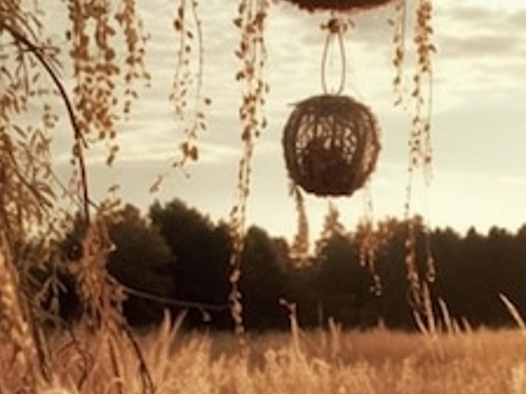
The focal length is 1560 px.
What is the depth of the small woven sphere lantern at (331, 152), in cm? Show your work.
Edges: (331, 94), (331, 198)
Actual size ≈ 28.3 cm
Size in pixels = 198 - 94 = 104 px
Distance from the camera = focal length * actual size / size in pixels = 1560 * 28.3 / 104 = 424.5 cm
